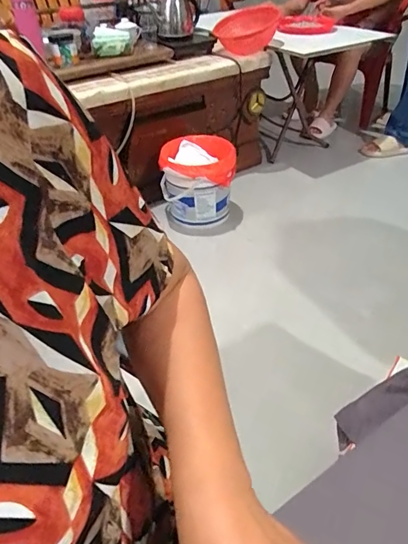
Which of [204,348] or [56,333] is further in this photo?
[204,348]

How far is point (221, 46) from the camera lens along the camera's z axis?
1776mm

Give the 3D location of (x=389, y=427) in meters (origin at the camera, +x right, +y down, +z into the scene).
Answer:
(0.169, 0.142, 0.376)

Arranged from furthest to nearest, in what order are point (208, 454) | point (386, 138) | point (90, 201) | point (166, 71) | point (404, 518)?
point (386, 138) > point (166, 71) > point (404, 518) > point (208, 454) > point (90, 201)

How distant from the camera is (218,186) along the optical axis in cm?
154.6

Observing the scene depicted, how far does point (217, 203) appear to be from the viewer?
62.24 inches

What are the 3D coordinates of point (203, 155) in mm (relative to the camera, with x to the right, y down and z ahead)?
(-1, -455, 1604)

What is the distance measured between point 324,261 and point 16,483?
1736 millimetres

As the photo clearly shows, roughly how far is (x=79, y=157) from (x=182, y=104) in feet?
5.648

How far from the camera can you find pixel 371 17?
2062 mm

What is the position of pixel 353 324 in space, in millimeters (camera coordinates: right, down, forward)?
(630, 223, 1736)

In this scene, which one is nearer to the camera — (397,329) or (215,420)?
(215,420)

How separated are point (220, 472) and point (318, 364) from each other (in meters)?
0.898

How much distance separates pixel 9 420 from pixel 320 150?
2.304 m

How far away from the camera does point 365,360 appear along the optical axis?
1077 mm

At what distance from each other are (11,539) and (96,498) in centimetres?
4.3

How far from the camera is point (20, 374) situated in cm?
20.4

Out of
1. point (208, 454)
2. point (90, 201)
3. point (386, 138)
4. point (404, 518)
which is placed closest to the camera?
point (90, 201)

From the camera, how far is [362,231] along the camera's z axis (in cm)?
170.1

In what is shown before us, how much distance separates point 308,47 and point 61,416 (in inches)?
70.22

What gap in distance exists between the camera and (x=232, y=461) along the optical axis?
290 mm

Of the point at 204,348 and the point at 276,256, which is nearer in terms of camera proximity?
the point at 204,348

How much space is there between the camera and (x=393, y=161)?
2.005m
